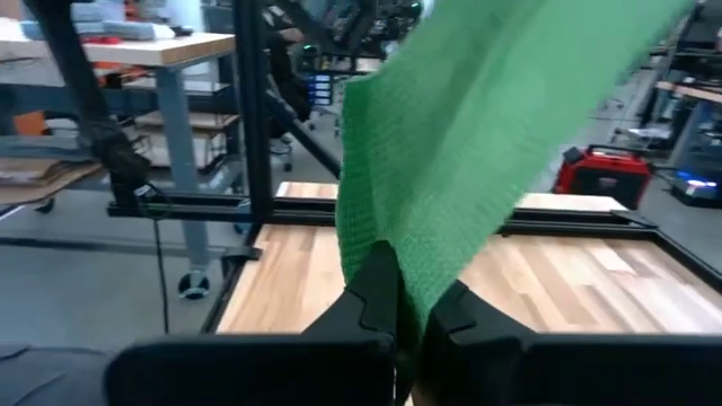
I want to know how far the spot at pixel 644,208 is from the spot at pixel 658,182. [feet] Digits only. 2.3
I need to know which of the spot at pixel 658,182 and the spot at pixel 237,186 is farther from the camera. spot at pixel 658,182
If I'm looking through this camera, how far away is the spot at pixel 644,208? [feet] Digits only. 8.8
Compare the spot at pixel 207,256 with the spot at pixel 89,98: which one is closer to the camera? spot at pixel 89,98
